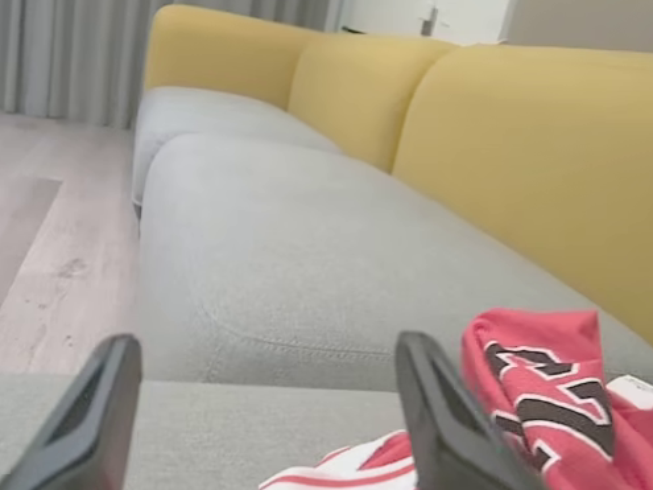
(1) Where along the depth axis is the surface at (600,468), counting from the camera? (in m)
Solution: The surface at (600,468) sits about 0.267 meters away.
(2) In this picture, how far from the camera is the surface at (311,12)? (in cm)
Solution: It's roughly 360.6 centimeters from the lens.
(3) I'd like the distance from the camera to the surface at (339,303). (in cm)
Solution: The depth is 63.9 centimeters.
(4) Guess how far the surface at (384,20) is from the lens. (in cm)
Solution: About 278.4 centimeters.
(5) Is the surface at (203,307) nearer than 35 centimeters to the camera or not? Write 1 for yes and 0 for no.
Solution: 0
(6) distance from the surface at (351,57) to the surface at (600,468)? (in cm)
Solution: roughly 195.3 centimeters
